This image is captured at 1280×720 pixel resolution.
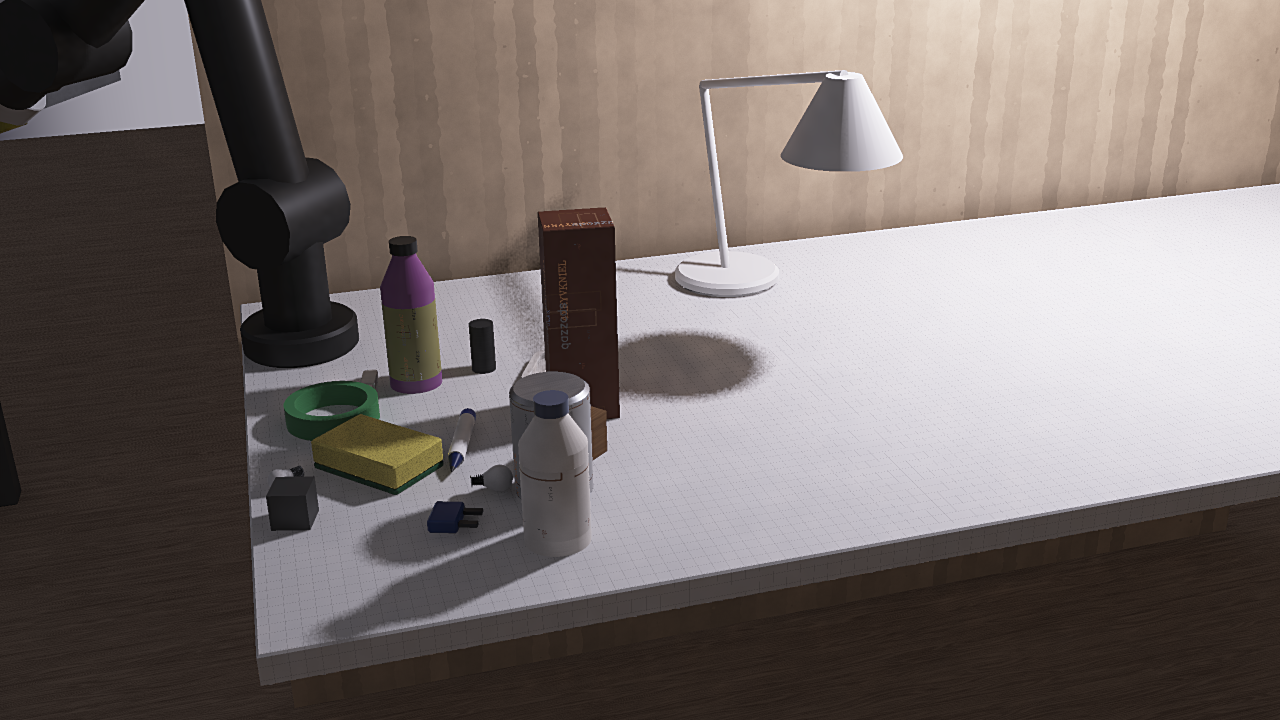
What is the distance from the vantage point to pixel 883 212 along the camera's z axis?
1.98 m

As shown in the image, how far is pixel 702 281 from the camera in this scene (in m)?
1.72

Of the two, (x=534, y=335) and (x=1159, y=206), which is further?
(x=1159, y=206)

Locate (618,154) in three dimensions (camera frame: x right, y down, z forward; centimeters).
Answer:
(-3.0, -28.3, 182.7)

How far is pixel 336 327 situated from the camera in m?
1.56

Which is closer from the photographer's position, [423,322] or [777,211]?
[423,322]

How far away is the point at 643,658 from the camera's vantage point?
2.12m

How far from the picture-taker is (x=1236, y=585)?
227.4 centimetres

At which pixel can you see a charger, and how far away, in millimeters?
(451, 517), 1195 millimeters

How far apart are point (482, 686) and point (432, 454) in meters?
0.87

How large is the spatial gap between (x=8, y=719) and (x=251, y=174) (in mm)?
1060

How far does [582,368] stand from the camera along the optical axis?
1.37 meters

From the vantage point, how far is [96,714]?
2.02 m

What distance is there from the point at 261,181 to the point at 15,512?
1.46m

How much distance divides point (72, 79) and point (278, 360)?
0.39m

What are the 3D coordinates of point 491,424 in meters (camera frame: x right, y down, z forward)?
(-0.156, 0.068, 1.395)

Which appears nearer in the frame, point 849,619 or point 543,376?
point 543,376

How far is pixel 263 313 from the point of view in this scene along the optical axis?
5.116 feet

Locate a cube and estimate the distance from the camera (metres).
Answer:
(292, 503), 1.195 metres
